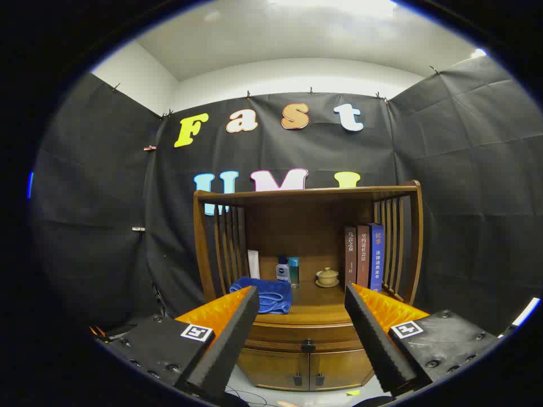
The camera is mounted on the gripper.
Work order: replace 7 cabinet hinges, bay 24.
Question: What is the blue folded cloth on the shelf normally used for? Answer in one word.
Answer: Drying

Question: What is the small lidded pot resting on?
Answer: The wooden cabinet's shelf

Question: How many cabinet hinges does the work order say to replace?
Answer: The work order says to replace 7 cabinet hinges.

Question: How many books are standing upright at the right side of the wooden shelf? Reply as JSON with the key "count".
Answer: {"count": 3}

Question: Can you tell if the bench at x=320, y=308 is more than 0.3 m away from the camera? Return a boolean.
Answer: True

